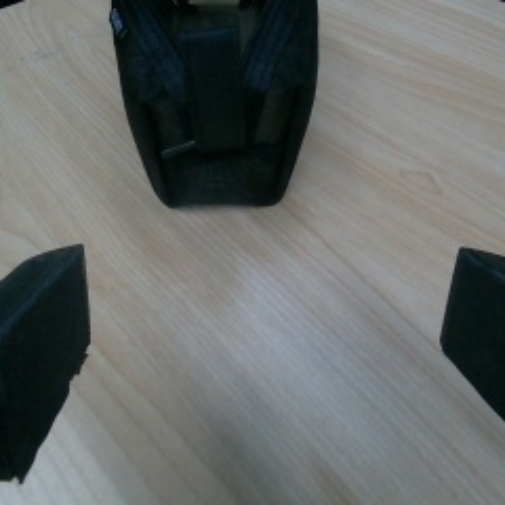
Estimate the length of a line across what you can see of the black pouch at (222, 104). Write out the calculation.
Real size ≈ 7.0 cm
Opposite edges: (125, 104), (312, 104)
Size in the image = 312 - 125 = 187 px
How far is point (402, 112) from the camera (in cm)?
24.7
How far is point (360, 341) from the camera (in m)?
0.166
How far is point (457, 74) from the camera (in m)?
0.268
